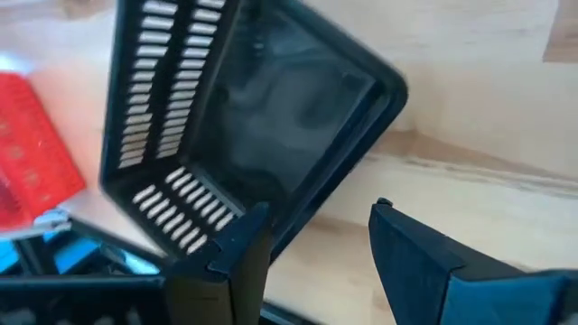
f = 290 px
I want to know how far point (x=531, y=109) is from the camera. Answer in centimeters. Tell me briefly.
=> The distance from the camera to point (x=531, y=109) is 11.1 cm.
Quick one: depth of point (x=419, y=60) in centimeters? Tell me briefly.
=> Looking through the camera, point (x=419, y=60) is about 12.2 cm away.
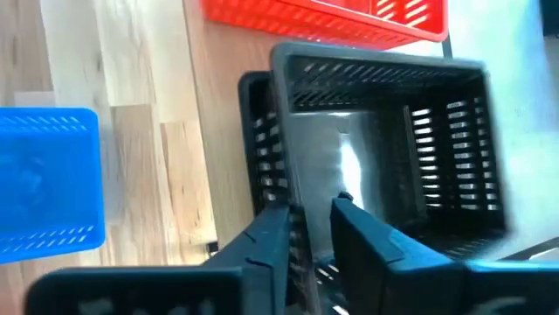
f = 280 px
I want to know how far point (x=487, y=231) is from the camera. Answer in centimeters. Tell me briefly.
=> The distance from the camera to point (x=487, y=231) is 17.0 cm.
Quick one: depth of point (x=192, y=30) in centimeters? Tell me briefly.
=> Looking through the camera, point (x=192, y=30) is about 17.2 cm away.
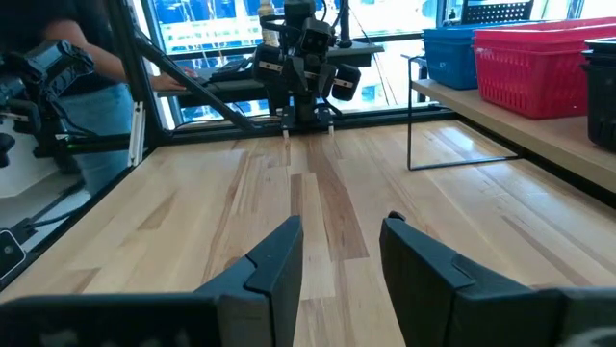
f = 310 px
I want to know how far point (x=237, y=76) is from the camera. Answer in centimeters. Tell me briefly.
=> The distance from the camera to point (x=237, y=76) is 113.2 cm.
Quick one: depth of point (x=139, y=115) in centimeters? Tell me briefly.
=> Looking through the camera, point (x=139, y=115) is about 68.1 cm away.
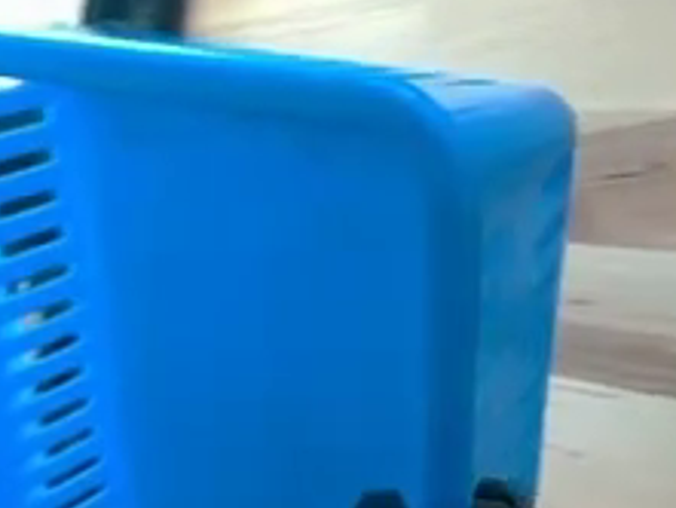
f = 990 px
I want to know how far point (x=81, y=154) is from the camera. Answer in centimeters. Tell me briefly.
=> The distance from the camera to point (x=81, y=154) is 18.2 cm.
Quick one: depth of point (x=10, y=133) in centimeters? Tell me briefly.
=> Looking through the camera, point (x=10, y=133) is about 17.4 cm away.
